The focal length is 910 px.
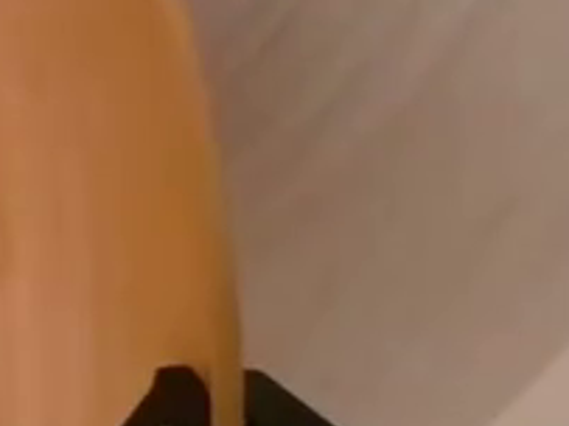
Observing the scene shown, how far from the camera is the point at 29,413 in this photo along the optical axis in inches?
5.97

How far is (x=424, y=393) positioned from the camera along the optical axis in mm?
182

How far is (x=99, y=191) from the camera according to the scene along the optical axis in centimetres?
14.6

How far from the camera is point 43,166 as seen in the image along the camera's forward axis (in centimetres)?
14.8

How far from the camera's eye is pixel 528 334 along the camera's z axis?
180mm

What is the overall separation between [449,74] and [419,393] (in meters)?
0.062

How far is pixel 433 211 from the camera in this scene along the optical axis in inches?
6.69

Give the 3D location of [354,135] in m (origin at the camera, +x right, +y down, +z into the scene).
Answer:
(0.011, -0.013, 0.164)

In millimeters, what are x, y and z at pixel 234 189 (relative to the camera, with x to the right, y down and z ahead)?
(-10, -4, 164)

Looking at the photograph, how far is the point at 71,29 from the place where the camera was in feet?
0.467

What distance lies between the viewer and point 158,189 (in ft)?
0.468

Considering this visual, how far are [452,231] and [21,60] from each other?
8.2 cm

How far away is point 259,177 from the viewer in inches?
6.46

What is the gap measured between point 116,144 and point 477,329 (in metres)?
0.079

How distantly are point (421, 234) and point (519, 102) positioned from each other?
2.8 cm

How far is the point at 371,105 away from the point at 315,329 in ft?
0.142

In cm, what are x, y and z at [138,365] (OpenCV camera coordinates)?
(-2.3, 2.4, 14.2)
